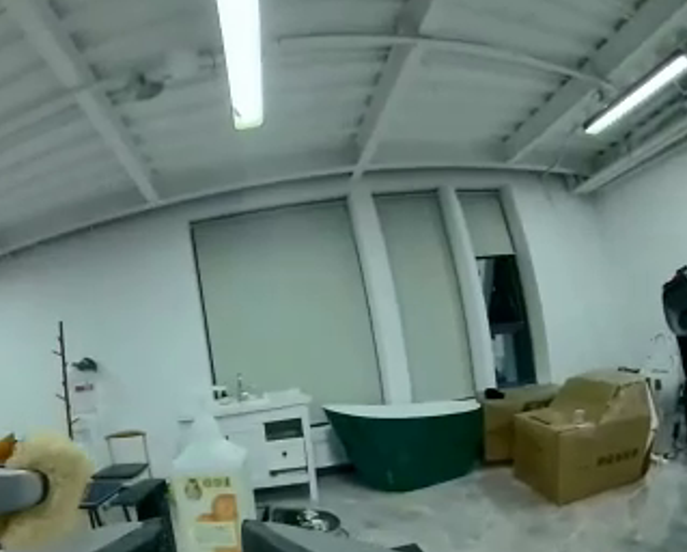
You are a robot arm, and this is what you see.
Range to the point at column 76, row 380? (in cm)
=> 214.8 centimetres
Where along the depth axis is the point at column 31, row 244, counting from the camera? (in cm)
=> 243.4 centimetres
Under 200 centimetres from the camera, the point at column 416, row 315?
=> no
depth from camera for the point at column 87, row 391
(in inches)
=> 85.8 inches
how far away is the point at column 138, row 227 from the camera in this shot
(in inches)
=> 111.5 inches
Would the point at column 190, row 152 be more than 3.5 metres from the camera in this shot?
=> no
